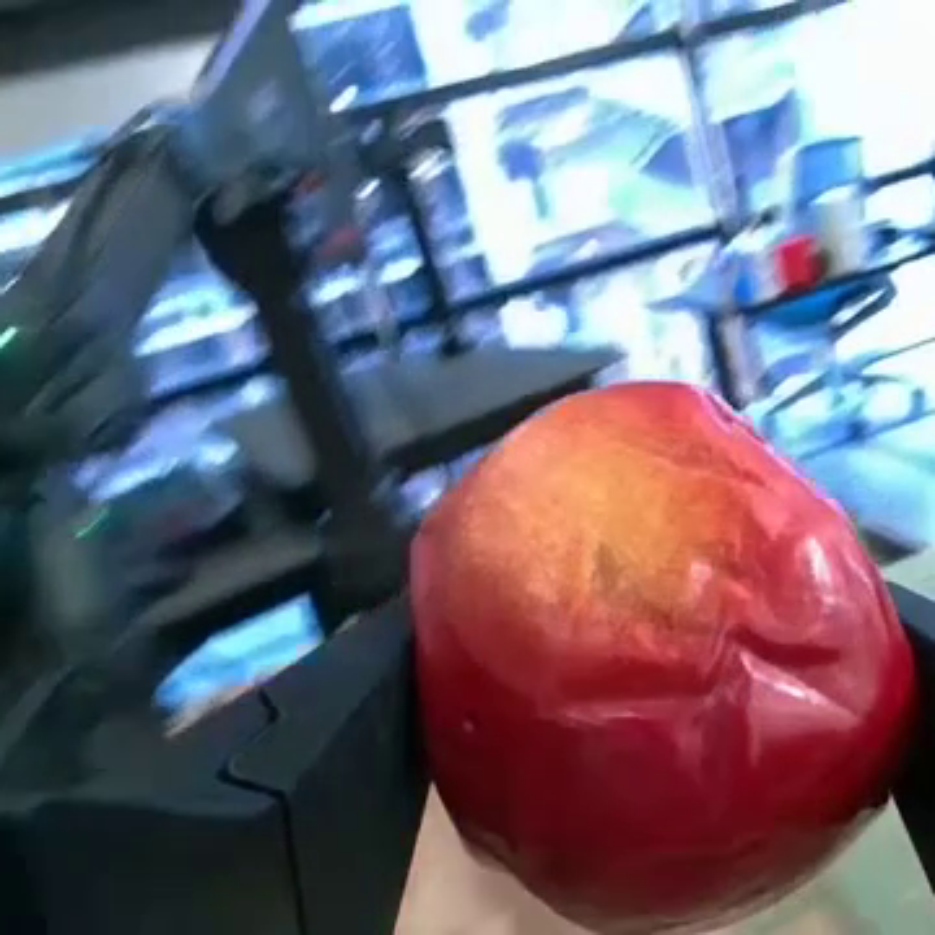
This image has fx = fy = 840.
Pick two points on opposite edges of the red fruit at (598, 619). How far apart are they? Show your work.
True size ≈ 5.2 cm
Edges: (462, 483), (831, 852)
Size in the image = √((831 − 462)² + (852 − 483)²) = 522 px
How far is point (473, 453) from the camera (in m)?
1.011
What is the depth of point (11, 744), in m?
0.227
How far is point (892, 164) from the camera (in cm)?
374.1
